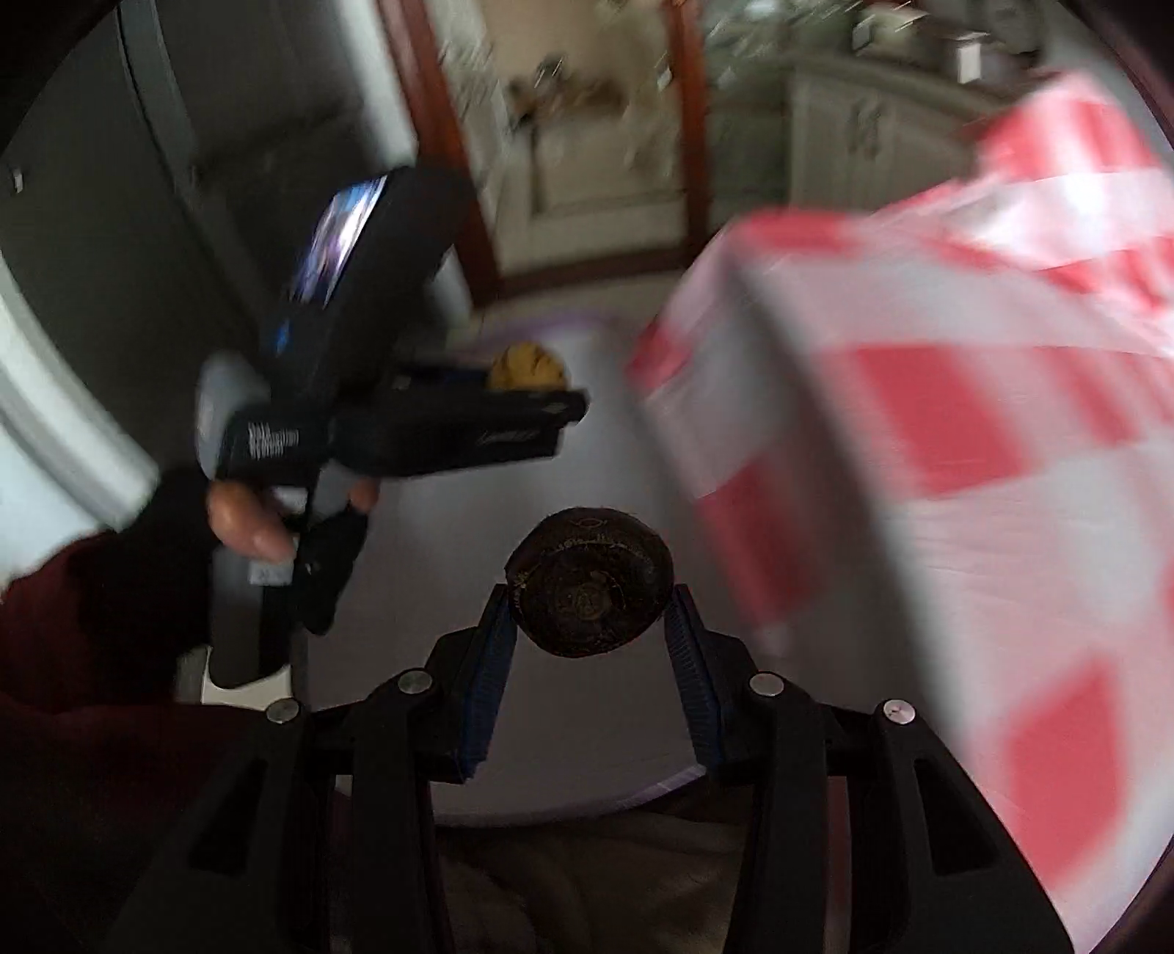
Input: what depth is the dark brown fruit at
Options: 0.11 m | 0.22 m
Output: 0.11 m
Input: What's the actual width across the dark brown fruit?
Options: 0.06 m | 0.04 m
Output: 0.04 m
